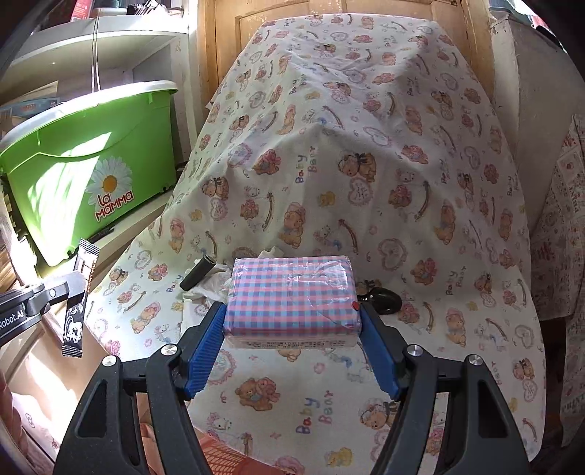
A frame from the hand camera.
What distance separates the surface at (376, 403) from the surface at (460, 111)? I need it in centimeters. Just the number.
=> 38.0
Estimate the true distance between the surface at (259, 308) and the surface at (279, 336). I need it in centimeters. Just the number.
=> 1.8
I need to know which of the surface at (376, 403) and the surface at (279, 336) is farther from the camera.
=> surface at (376, 403)
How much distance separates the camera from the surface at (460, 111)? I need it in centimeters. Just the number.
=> 21.7
